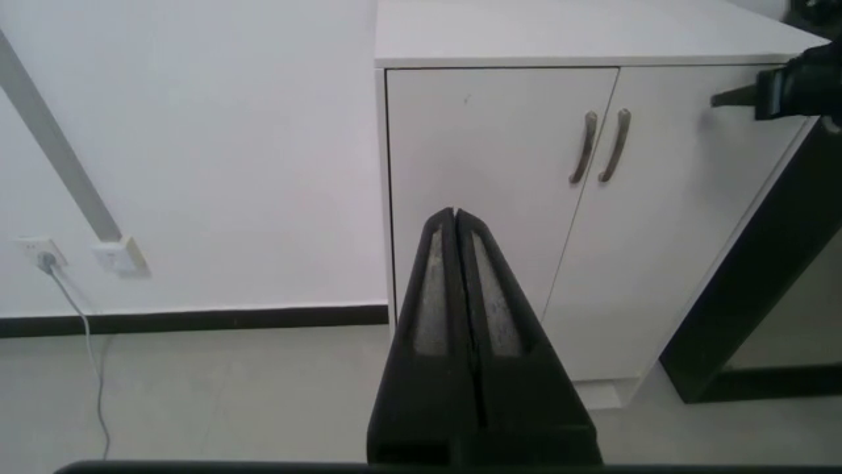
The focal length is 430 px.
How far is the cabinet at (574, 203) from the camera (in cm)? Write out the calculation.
Real size ≈ 42.4 cm
Edges: (384, 203), (758, 203)
Size in pixels = 758 − 384 = 374 px
Distance = focal length × real size ÷ size in pixels = 430 × 42.4 ÷ 374 = 48.7 cm
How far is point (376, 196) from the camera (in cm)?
73.0
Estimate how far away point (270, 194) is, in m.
0.717
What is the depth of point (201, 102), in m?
0.609
